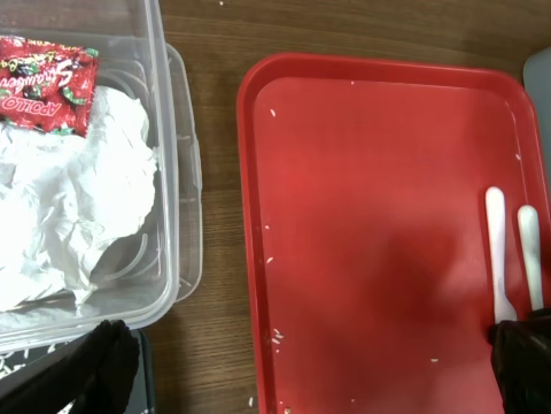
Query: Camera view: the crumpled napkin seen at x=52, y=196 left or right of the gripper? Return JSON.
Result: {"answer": "left"}
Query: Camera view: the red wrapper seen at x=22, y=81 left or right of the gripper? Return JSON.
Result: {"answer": "left"}
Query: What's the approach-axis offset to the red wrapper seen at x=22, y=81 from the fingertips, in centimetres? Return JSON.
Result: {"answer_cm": 16.3}
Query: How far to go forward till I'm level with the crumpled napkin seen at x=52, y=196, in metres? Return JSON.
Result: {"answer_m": 0.116}
